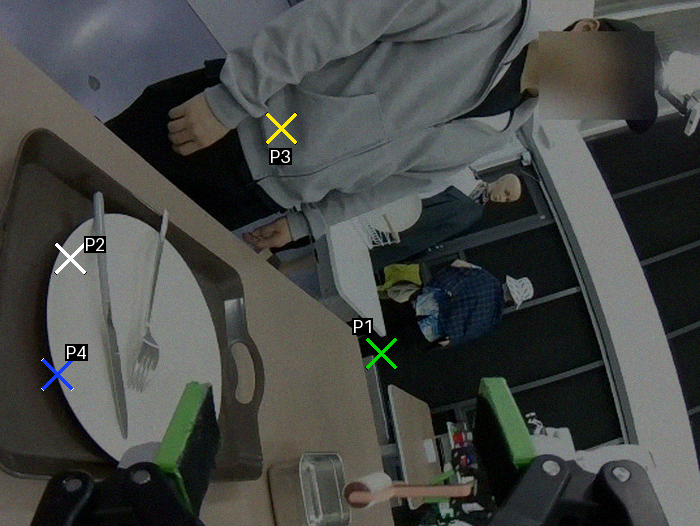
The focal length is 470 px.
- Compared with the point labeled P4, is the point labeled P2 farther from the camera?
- yes
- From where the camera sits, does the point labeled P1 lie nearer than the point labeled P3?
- no
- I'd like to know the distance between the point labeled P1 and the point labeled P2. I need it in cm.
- 419.9 cm
